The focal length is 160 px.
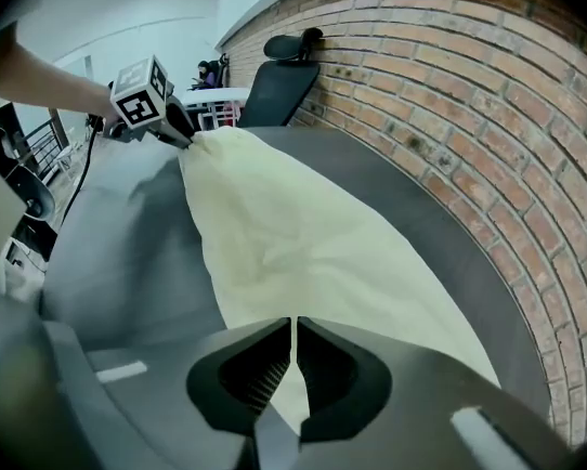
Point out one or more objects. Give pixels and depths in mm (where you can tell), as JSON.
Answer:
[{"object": "brick wall", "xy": [472, 127]}, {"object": "cloth", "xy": [299, 234], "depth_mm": 197}]

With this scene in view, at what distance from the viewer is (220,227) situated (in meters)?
0.187

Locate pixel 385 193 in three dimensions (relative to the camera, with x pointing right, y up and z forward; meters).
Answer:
(0.186, 0.085, 0.303)

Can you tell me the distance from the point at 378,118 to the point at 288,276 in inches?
21.36

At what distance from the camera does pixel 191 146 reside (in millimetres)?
294

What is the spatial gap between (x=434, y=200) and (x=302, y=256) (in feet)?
1.314

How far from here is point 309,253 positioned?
184 mm

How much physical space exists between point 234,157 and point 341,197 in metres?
0.212

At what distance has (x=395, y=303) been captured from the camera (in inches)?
6.23

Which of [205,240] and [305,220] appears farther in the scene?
[305,220]

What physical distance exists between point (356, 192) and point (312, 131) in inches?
12.79

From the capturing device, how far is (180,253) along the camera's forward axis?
0.159 metres

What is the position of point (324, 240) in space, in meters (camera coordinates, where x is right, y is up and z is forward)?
(0.038, -0.007, 0.199)

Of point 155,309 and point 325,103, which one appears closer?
point 155,309

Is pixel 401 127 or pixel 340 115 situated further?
pixel 340 115

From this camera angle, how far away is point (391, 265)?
0.625 ft

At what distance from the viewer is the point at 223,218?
196 millimetres

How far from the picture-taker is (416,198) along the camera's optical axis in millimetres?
321
